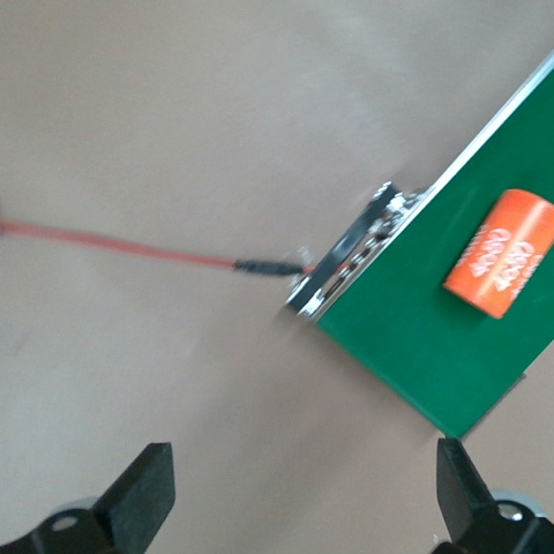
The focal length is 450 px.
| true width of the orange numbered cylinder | 0.05 metres |
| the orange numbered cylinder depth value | 0.31 metres |
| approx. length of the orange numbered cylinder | 0.09 metres |
